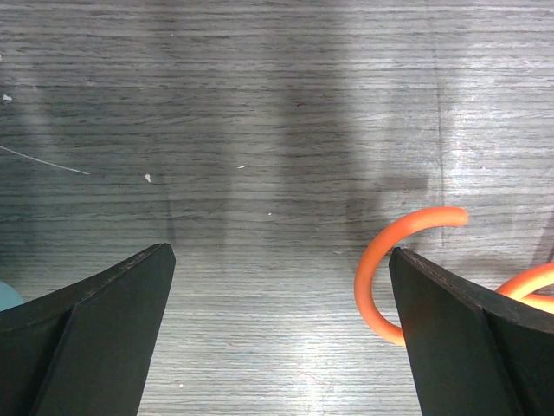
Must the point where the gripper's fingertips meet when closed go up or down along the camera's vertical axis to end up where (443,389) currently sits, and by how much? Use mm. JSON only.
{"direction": "down", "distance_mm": 29}

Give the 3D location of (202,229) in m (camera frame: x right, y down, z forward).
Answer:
(-0.031, 0.009, 0.154)

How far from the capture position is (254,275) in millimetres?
162

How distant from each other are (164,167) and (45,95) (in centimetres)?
4.8

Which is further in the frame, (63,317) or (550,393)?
(63,317)

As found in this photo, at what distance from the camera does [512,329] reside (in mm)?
68

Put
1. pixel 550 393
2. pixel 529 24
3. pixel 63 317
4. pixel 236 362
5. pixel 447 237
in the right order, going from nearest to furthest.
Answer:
pixel 550 393 → pixel 63 317 → pixel 529 24 → pixel 447 237 → pixel 236 362

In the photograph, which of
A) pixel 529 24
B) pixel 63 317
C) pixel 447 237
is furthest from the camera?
pixel 447 237

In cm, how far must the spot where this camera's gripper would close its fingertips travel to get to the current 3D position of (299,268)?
1.5

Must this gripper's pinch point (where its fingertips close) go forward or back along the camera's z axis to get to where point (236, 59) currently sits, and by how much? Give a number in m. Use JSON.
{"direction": "back", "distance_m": 0.020}

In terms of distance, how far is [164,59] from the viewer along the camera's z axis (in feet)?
0.43

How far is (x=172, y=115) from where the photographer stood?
0.450 feet

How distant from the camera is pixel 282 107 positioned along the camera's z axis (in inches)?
5.32

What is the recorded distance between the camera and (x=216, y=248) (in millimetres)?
157

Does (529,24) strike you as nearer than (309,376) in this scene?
Yes

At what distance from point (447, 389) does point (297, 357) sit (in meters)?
0.09

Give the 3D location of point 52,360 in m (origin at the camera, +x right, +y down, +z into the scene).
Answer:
(-0.045, 0.031, 0.075)

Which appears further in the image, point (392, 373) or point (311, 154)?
point (392, 373)

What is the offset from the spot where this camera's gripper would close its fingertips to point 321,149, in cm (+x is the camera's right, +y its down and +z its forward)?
(1.6, -4.1, -0.9)

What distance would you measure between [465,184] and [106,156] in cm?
13.9

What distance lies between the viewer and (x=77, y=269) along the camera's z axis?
162mm

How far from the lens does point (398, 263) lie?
13.6 centimetres

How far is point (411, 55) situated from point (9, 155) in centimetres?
15.3

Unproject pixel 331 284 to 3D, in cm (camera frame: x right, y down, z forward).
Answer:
(2.4, 3.3, 16.3)

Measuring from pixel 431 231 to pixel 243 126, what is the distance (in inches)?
3.43

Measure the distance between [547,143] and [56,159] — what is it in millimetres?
186

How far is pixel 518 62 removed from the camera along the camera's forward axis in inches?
5.01
